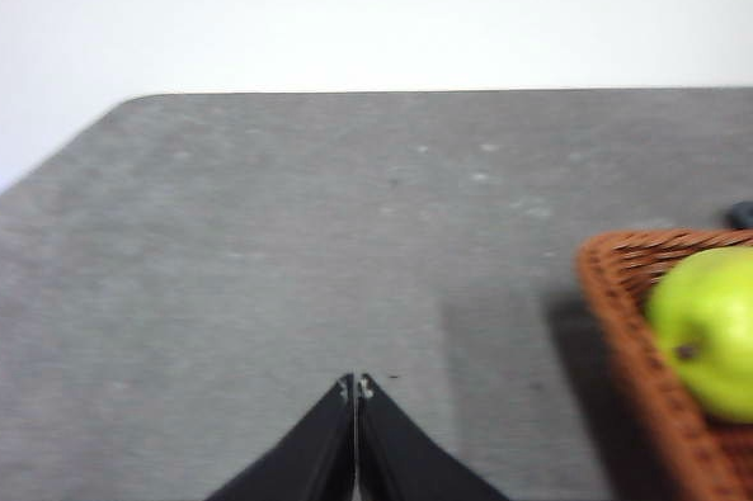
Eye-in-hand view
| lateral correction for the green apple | right |
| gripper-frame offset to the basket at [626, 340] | right: 0.11m, then down: 0.03m, then forward: 0.09m |
